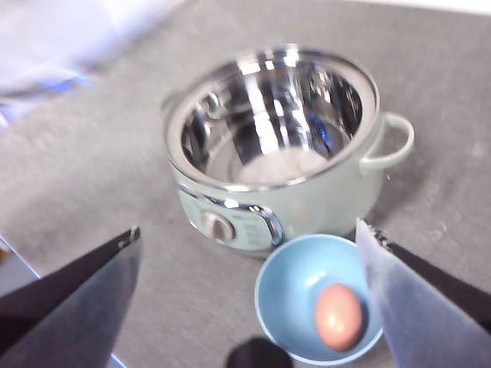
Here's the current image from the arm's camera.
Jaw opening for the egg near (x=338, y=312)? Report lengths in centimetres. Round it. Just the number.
4
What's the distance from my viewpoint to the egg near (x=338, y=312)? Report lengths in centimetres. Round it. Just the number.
35
